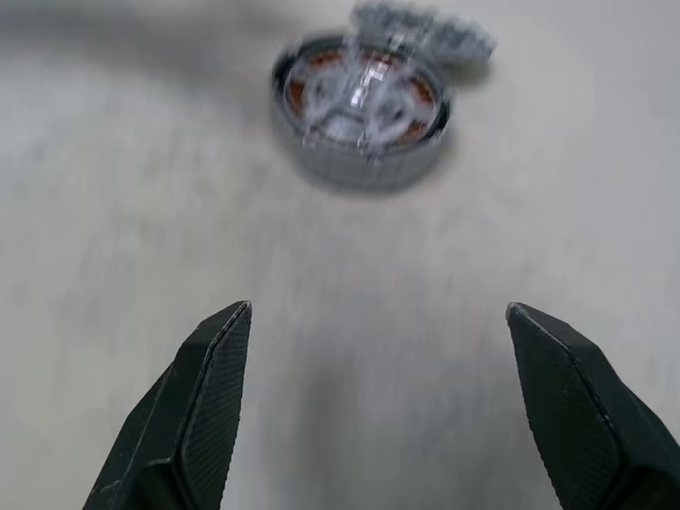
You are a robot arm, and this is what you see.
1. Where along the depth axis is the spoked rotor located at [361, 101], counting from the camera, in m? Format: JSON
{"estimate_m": 0.207}
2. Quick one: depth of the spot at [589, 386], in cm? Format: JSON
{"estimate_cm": 7.2}
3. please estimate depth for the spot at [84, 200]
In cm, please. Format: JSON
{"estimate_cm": 18.0}
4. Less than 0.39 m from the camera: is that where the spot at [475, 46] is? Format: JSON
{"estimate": true}
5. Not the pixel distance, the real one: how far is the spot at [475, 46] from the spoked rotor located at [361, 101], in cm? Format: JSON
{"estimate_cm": 10.7}
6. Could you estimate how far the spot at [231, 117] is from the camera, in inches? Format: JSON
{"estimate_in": 8.8}
